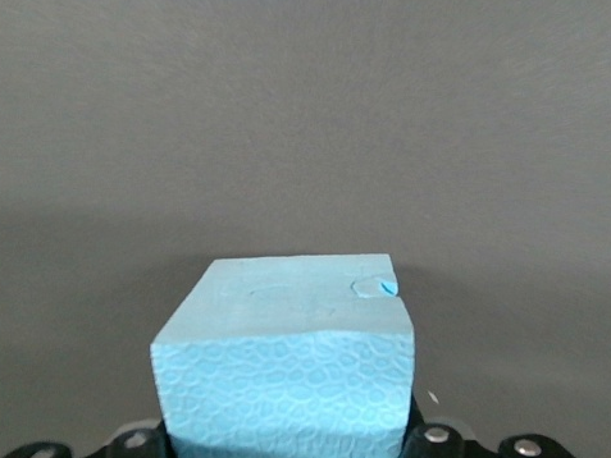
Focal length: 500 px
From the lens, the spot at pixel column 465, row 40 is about 18 centimeters away.
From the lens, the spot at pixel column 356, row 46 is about 19 centimeters away.
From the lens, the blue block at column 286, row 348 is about 12 centimeters away.
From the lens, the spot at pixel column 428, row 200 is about 19 centimeters away.
